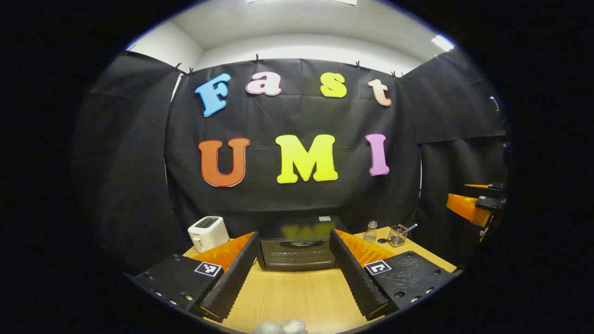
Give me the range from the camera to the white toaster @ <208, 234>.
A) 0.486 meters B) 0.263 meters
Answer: A
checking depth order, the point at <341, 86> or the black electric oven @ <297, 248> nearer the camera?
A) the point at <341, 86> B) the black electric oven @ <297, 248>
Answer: B
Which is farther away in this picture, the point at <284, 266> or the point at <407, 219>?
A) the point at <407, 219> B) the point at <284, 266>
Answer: A
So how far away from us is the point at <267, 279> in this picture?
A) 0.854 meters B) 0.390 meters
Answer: B
